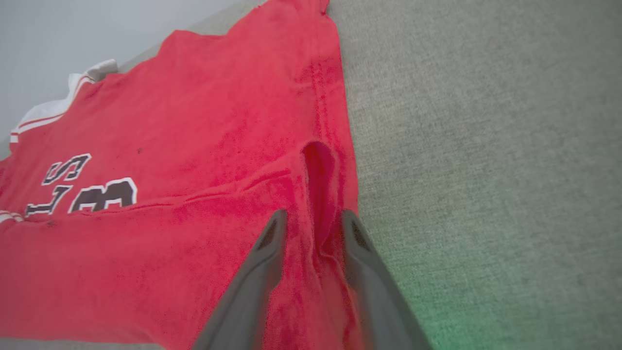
camera range to the spot at [346, 112]: 5 inches
closer to camera (the spot at [77, 93] vs the spot at [362, 213]): The spot at [362, 213]
depth of the spot at [246, 128]: 5 inches
real distance the spot at [362, 213] to the spot at [77, 93]: 12 inches
the spot at [460, 68] depth (from camera): 5 inches
the spot at [198, 142] depth from viewpoint: 6 inches
the spot at [555, 125] depth from viewpoint: 4 inches
